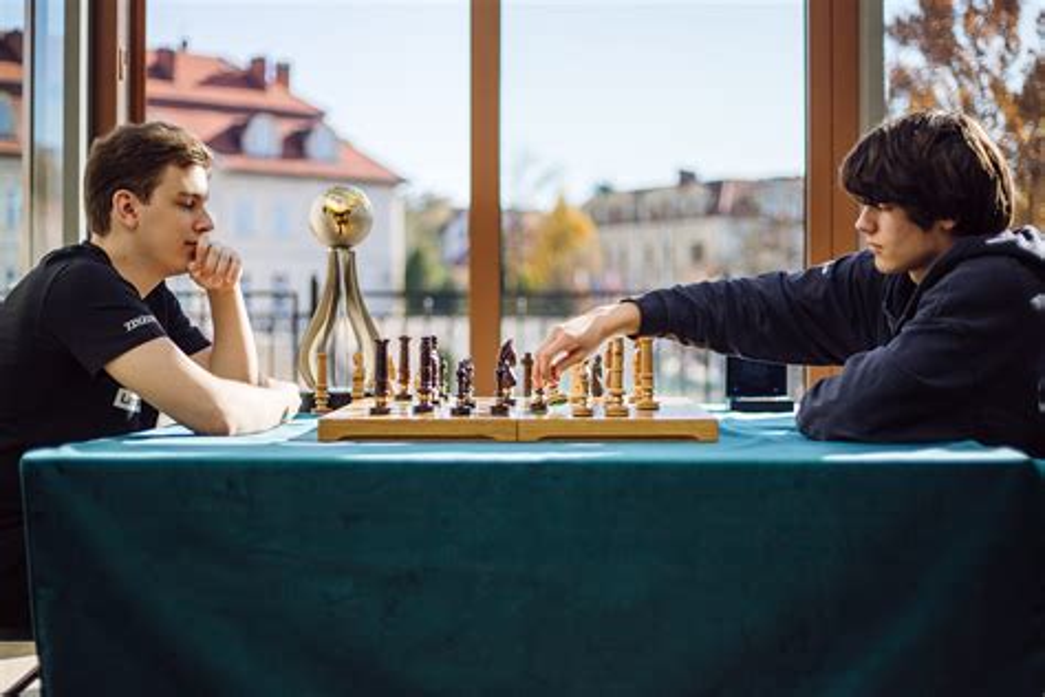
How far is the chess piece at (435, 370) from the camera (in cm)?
200.4
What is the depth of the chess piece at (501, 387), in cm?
191.1
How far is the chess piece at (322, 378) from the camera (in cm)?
220.7
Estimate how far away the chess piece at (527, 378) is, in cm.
200.8
